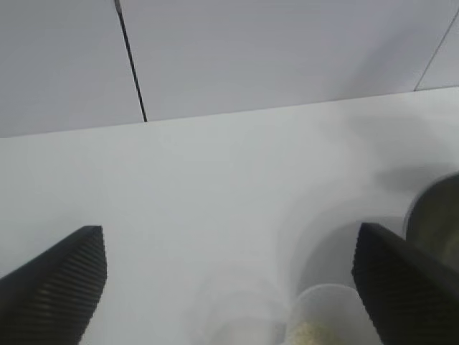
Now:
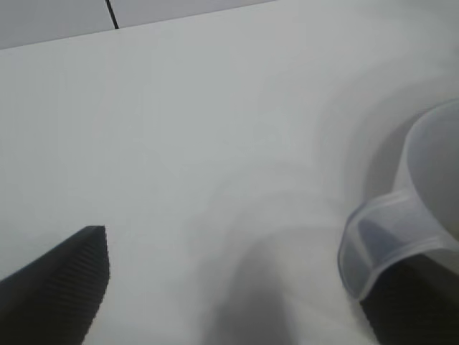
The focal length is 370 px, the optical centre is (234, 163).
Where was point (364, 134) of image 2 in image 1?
[301, 239]
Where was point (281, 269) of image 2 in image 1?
[243, 327]
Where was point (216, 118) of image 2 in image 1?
[210, 216]
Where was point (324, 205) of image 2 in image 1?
[271, 288]
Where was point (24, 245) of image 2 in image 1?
hidden
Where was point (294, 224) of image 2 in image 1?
[253, 299]
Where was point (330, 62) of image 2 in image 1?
[288, 176]
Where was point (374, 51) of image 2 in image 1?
[318, 170]
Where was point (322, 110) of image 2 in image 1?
[278, 217]
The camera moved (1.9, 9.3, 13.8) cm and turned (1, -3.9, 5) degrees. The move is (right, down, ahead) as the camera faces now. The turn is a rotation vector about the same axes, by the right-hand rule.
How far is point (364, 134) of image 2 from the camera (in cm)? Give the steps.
Match in image 1: (301, 239)
Lens distortion: small
With the camera's turn undone = (301, 239) rotated by (-1, 3.9, -5) degrees = (334, 240)
Parallax in y = 240 − 134 = 106 px
Pixels from centre = 240 − 163 = 77 px
Depth = (focal length × move down − pixels from centre × move ahead) ÷ parallax = (370 × 9.3 − 77 × 13.8) ÷ 106 = (3441 − 1062.6) ÷ 106 = 2378.4 ÷ 106 = 22.4 cm
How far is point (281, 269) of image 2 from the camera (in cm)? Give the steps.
Match in image 1: (243, 327)
Lens distortion: small
With the camera's turn undone = (243, 327) rotated by (-1, 3.9, -5) degrees = (283, 333)
Parallax in y = 333 − 269 = 64 px
Pixels from centre = 333 − 163 = 170 px
Depth = (focal length × move down − pixels from centre × move ahead) ÷ parallax = (370 × 9.3 − 170 × 13.8) ÷ 64 = (3441 − 2346) ÷ 64 = 1095 ÷ 64 = 17.1 cm
